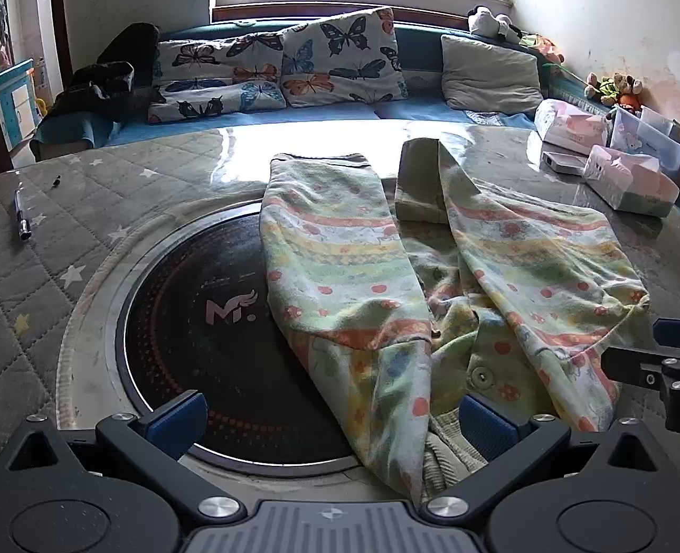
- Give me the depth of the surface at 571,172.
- 18.3 inches
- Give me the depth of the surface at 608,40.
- 60.7 inches
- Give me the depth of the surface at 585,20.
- 65.1 inches
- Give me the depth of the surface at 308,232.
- 11.5 inches
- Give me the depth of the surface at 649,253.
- 13.4 inches
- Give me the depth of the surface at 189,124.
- 56.0 inches
